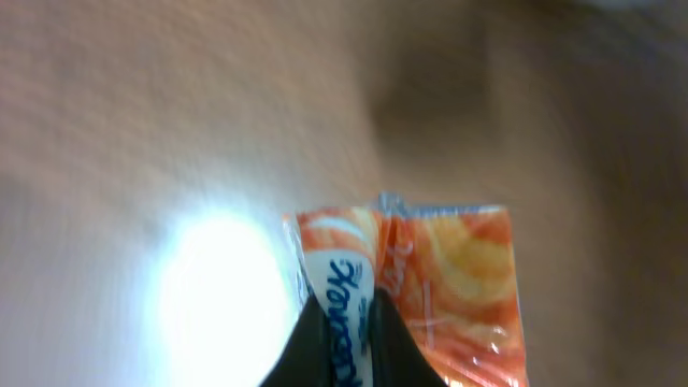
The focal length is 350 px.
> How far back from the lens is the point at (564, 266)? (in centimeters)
21.2 centimeters
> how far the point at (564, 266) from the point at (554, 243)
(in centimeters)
1.7 centimeters
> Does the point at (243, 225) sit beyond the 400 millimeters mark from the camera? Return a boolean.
False
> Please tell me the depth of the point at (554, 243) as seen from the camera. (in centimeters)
20.9 centimeters
